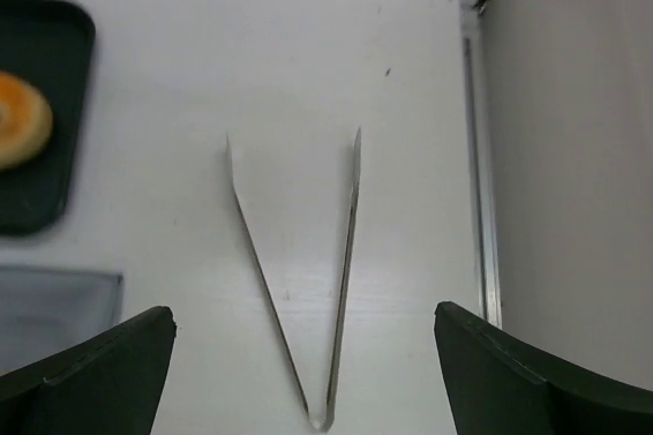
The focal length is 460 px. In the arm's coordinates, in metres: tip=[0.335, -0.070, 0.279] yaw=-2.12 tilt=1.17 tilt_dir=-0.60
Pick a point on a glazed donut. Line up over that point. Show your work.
Glazed donut: at (0, 118)
Where the gripper would land: (280, 364)
Gap right in the picture: about -0.243 m
Gap up in the picture: about 0.202 m
Picture right, in the arm's axes = (cos(yaw), sin(yaw)) = (cos(-2.12), sin(-2.12)) = (-0.522, -0.853)
Picture up, in the arm's axes = (-sin(yaw), cos(yaw)) = (0.853, -0.522)
Move = gap right * picture right + gap up * picture up = -0.243 * (-0.522, -0.853) + 0.202 * (0.853, -0.522) = (0.299, 0.102) m
Goal = tip + move = (0.335, -0.070) + (0.299, 0.102) = (0.634, 0.032) m
Distance to move = sqrt(0.299^2 + 0.102^2) = 0.316 m
Lined up before the move (within 0.02 m)? 0.316 >= 0.02, so no
